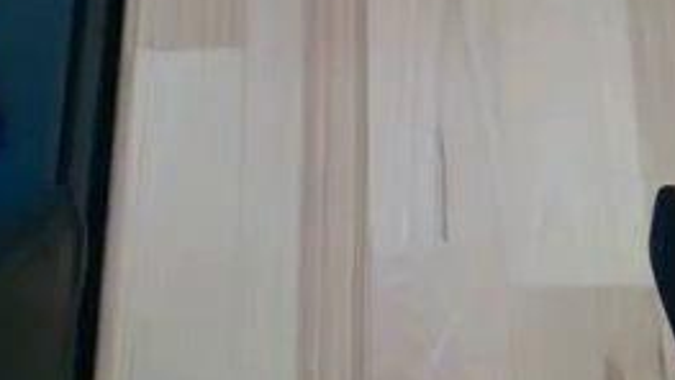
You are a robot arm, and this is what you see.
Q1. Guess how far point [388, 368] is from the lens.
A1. 0.289 meters from the camera.

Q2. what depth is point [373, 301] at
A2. It's 0.294 meters away.

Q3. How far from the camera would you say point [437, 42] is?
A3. About 0.309 meters from the camera.

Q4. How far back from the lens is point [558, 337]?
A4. Close to 0.285 meters.

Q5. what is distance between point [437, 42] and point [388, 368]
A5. Best guess: 0.117 meters.

